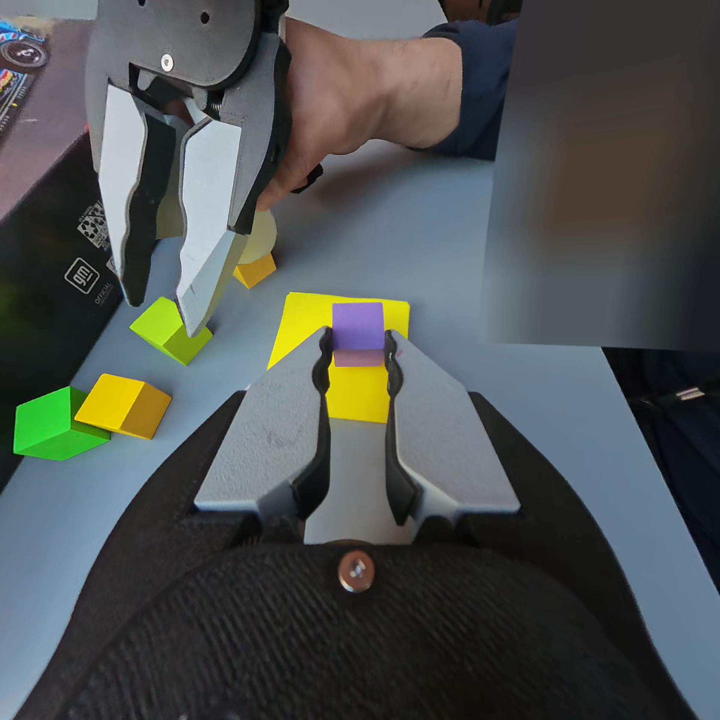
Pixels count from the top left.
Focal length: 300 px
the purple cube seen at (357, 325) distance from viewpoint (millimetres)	146
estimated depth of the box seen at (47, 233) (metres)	0.157
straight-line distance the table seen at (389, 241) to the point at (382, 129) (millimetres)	73
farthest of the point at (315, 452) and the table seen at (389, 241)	table seen at (389, 241)
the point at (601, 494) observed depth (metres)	0.148
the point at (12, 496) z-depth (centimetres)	15.4
